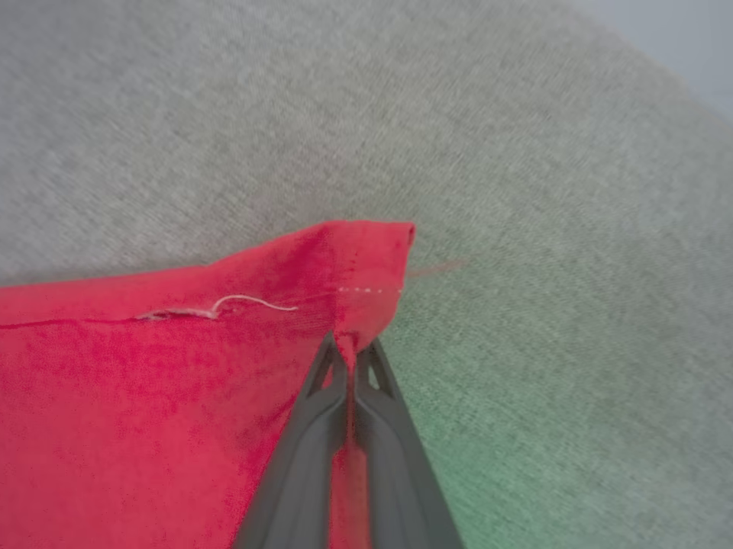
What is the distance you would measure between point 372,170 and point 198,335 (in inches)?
2.76

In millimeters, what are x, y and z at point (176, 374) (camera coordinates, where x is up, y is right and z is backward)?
(-27, -52, -101)

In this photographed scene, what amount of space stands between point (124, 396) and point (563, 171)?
0.484 feet

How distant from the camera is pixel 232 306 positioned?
105 mm

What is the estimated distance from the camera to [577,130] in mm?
130

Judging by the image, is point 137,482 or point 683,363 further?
point 683,363

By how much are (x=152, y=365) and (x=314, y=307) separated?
0.05 m

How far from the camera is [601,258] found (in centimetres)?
12.4

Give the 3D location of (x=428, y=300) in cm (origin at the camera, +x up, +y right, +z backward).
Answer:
(-0.8, 1.8, -11.4)

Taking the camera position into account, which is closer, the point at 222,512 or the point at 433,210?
the point at 222,512

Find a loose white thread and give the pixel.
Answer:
[265,303]

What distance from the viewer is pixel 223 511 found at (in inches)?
3.79

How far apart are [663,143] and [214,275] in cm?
15.7

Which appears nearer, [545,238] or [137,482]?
[137,482]

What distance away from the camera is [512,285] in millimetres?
118

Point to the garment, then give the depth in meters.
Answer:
(85, 396), 0.096 meters

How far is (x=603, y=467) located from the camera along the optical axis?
116 mm

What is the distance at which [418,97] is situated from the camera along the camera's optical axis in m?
0.12

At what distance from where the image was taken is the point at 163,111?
110 mm
